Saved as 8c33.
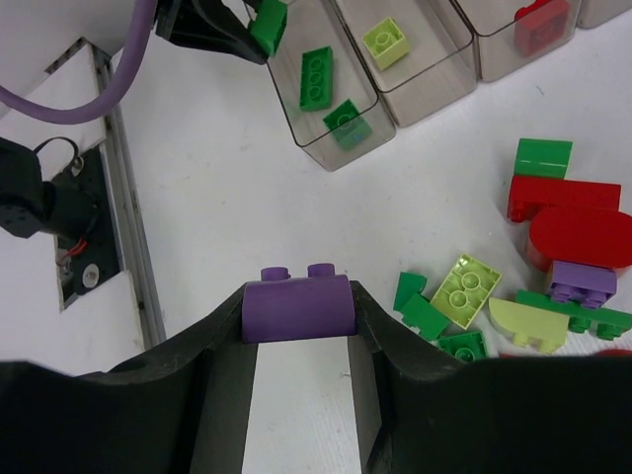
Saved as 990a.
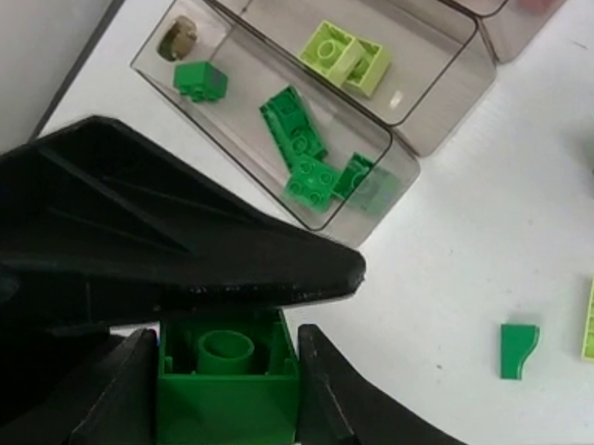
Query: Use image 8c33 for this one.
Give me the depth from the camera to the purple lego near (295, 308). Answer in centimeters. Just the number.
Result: 11.5
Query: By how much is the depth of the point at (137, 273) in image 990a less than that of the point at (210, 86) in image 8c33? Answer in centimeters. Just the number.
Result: 35.3
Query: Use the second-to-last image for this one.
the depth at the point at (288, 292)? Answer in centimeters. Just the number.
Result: 11.8
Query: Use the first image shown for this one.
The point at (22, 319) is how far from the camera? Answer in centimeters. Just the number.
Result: 53.8
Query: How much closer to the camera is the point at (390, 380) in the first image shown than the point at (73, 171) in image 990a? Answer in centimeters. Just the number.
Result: 8.4
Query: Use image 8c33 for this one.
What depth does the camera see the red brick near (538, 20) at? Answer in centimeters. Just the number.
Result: 27.6
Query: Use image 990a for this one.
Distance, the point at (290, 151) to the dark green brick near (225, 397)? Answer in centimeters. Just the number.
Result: 35.1
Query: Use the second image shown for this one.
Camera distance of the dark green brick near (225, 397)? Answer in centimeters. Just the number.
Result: 12.4
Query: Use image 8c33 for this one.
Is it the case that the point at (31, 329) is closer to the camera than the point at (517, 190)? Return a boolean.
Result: false
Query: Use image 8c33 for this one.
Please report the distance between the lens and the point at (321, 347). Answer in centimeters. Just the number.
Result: 34.3
